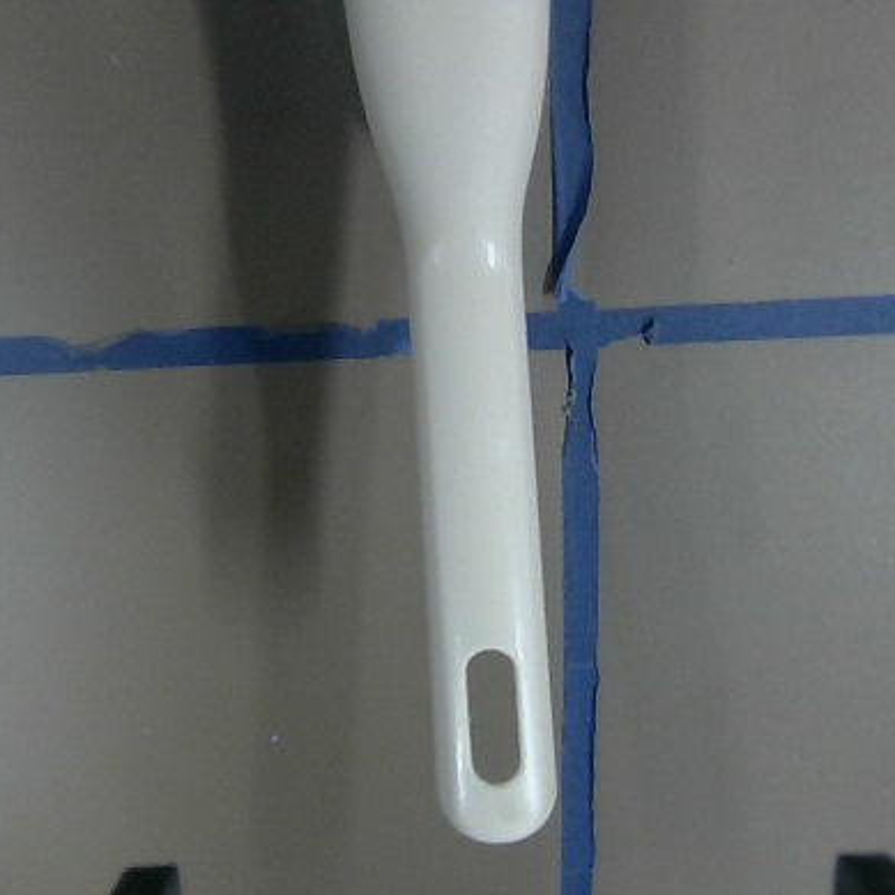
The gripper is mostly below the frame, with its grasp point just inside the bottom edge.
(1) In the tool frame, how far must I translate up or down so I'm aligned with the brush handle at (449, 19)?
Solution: up: 13.9 cm
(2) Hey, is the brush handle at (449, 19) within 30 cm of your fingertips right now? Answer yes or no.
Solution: yes
